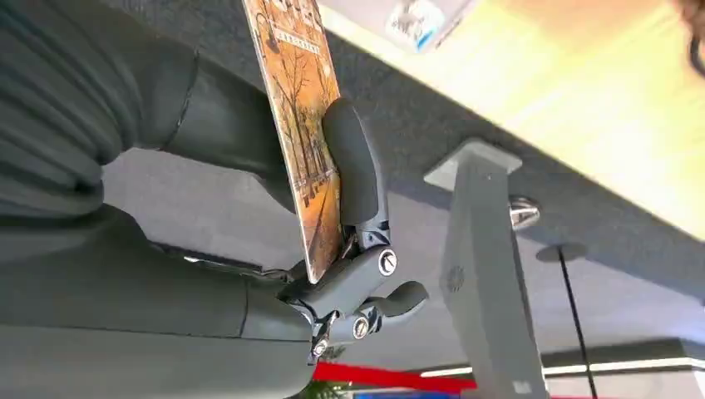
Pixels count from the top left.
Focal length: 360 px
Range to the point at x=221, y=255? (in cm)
Somewhere near 197.9 cm.
